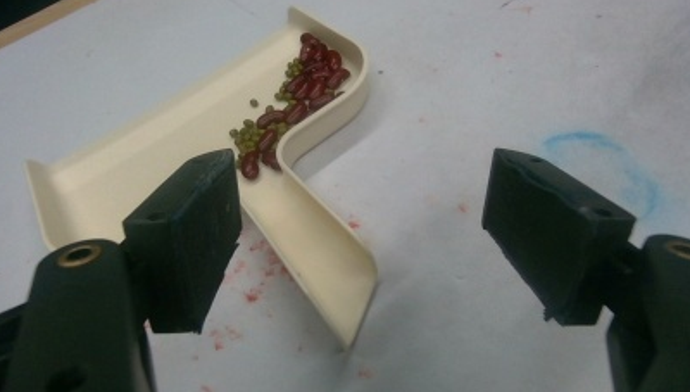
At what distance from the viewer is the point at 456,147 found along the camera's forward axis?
174 mm

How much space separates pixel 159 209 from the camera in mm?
76

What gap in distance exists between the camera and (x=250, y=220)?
0.564ft

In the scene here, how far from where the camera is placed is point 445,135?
17.9 cm

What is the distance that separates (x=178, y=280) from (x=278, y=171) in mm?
113

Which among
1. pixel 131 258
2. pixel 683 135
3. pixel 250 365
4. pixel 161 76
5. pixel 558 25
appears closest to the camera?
pixel 131 258

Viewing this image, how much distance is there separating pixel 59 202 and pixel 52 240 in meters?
0.04

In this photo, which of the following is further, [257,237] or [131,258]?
[257,237]

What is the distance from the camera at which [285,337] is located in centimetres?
14.0

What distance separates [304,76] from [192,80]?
0.08 meters

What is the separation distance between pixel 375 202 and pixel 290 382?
0.257ft

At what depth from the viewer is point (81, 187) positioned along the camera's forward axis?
20.4 cm

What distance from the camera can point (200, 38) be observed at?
0.26 m

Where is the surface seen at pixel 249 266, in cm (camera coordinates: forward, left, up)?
(15.9, 4.1, -3.0)

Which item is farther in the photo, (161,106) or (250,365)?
(161,106)

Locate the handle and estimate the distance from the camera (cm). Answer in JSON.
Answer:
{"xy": [323, 251], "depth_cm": 15.7}

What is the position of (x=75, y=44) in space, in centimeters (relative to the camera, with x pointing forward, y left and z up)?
(29.4, 21.3, 12.0)

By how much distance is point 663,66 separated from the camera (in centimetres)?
17.8
